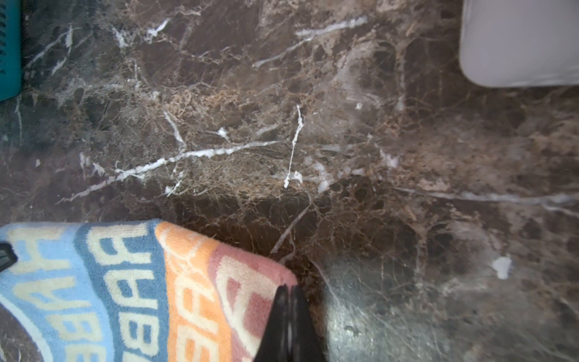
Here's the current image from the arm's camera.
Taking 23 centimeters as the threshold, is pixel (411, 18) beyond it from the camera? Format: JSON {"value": false}
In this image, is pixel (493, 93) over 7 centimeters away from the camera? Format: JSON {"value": true}
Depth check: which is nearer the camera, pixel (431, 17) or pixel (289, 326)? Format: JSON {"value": "pixel (289, 326)"}
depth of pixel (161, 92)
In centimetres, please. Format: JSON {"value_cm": 18.4}
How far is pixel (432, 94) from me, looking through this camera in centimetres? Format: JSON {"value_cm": 11.8}
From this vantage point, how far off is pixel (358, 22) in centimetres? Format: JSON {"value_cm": 13.1}
